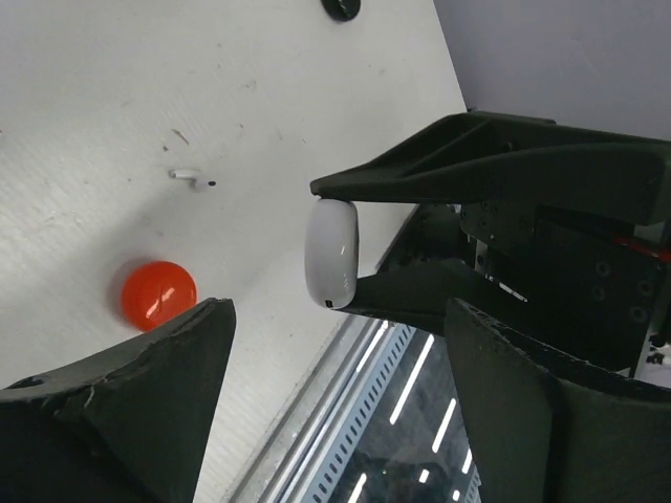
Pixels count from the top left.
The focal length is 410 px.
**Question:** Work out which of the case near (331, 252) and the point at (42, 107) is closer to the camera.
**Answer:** The closer one is the case near (331, 252).

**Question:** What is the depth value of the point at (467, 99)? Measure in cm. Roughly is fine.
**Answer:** Roughly 72 cm from the viewpoint.

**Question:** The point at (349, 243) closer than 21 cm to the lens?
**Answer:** Yes

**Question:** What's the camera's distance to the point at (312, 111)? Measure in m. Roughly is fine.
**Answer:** It's roughly 0.40 m from the lens.

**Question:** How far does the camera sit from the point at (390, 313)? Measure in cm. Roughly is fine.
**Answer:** That's 18 cm.

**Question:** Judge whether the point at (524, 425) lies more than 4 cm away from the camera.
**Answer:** Yes

